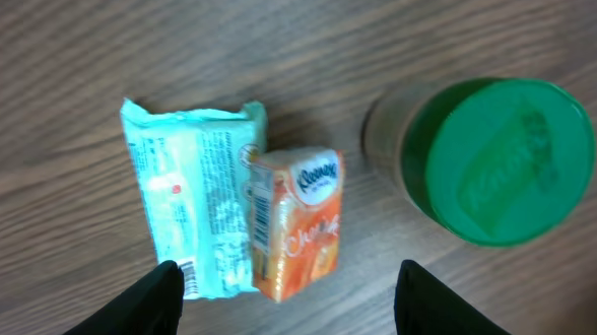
**Question:** Starting at the gripper's fingertips, how far do you go along each camera axis (x right, y down, z forward) to get to the close green lid? Answer in centimetres as x, y, z.
**Answer:** (8.6, -3.6, 2.8)

**Question:** Give the barcode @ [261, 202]'s location relative to the fingertip point as (x, y, z) in centimetres; axes follow the camera with x right, y down, z forward.
**Answer:** (-1.1, -1.4, 7.1)

**Question:** With the camera at the origin and axes x right, y down, z forward, what are the coordinates of the packet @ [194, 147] in centimetres?
**Answer:** (-4.7, -0.8, 17.2)

